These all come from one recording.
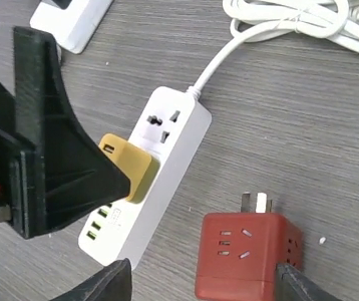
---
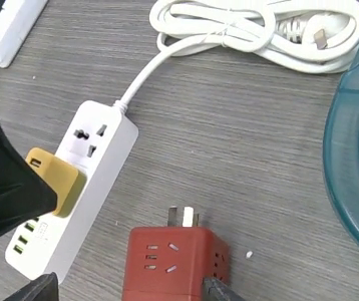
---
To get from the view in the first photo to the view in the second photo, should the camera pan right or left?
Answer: right
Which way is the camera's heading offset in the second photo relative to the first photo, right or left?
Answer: right
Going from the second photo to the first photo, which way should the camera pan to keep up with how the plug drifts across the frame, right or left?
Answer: right
